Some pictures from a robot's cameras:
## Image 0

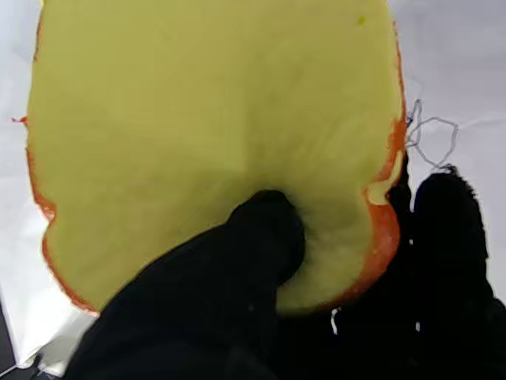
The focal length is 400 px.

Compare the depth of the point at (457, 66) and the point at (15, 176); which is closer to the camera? The point at (457, 66)
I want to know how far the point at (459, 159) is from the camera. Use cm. About 56.9 centimeters
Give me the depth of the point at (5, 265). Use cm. About 109.1 centimeters
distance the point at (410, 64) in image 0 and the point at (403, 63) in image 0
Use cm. About 1.0 centimeters
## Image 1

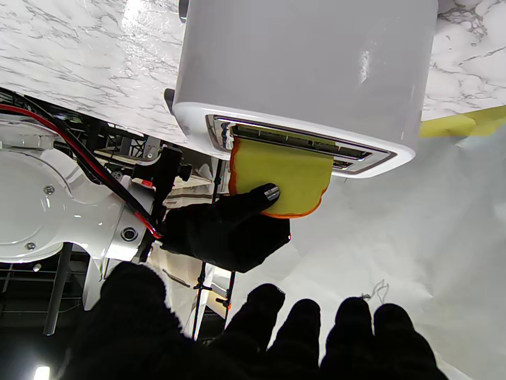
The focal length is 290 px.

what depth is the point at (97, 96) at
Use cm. About 71.6 centimeters
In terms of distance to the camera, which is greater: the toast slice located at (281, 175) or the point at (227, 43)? The toast slice located at (281, 175)
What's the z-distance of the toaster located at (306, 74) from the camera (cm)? About 22.2 centimeters
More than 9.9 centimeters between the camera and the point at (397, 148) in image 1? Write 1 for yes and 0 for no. 1
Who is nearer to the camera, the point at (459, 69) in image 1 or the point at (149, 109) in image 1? The point at (459, 69) in image 1
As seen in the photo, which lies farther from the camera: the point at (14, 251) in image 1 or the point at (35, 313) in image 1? The point at (35, 313) in image 1
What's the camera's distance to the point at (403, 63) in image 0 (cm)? About 62.5 centimeters
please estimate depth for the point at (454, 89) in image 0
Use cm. About 57.4 centimeters
